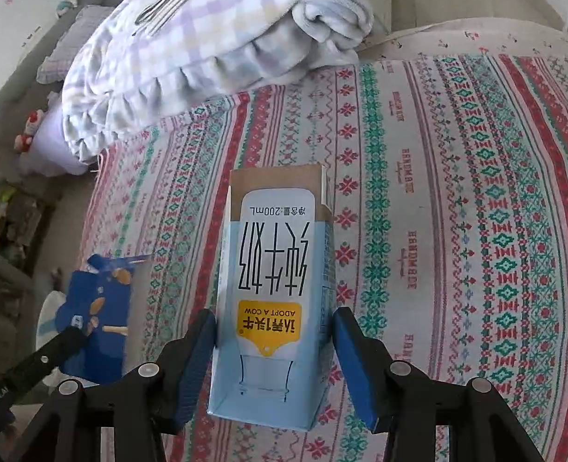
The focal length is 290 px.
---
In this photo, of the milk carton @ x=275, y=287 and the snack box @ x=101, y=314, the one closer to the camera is the milk carton.
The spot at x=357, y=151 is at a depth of 232 mm.
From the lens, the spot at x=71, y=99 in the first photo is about 402 mm away.
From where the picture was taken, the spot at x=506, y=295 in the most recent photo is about 140 mm away.
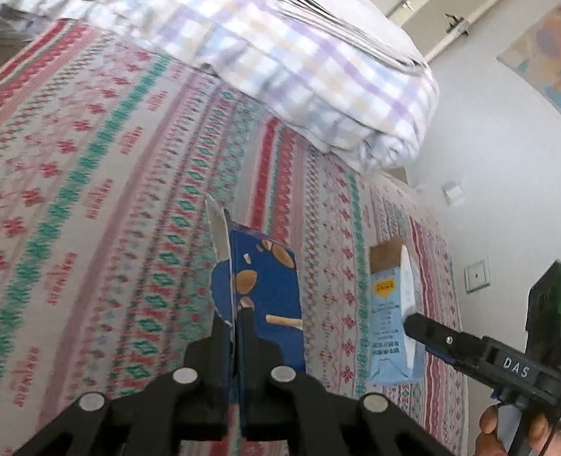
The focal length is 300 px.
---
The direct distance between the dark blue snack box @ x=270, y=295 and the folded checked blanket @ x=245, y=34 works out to 285 mm.
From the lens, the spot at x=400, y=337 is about 204 mm away.
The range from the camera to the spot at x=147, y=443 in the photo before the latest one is 48 mm.
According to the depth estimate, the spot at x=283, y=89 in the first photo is 305 mm from the camera.
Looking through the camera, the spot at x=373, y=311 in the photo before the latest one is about 180 mm away.
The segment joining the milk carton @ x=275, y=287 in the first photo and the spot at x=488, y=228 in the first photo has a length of 155 mm.
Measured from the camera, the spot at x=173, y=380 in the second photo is 72 mm away.
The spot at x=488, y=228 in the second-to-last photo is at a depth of 162 mm.
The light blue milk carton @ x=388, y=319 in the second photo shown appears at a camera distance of 220 mm.
